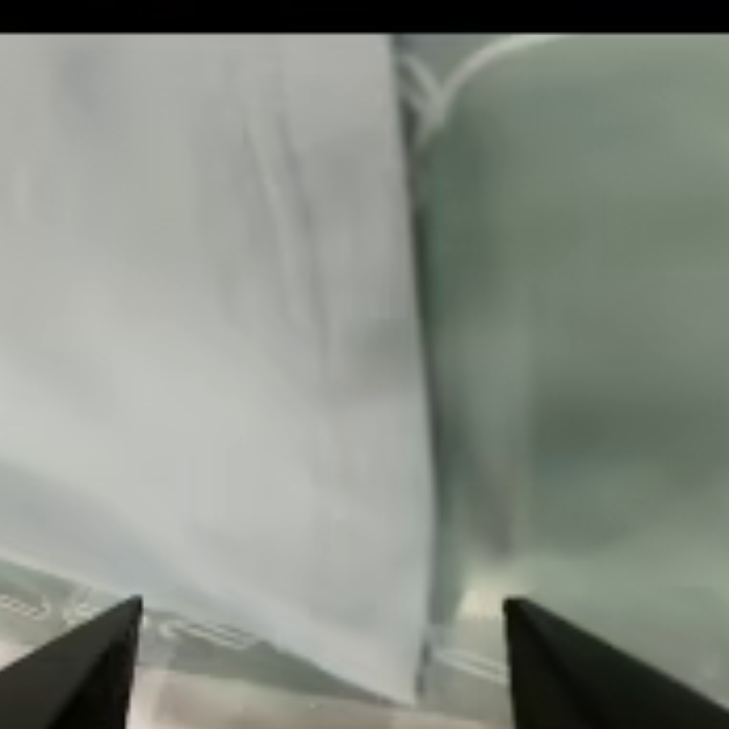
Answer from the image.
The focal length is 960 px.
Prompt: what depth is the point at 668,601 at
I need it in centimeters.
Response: 17.4 centimeters.

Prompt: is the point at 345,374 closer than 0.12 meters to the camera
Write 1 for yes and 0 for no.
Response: 0

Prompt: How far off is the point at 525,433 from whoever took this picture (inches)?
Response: 6.4 inches.

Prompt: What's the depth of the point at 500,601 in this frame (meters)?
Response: 0.194 meters.

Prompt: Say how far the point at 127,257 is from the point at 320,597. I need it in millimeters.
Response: 92 millimeters.

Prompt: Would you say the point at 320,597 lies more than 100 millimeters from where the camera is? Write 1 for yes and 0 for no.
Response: 1

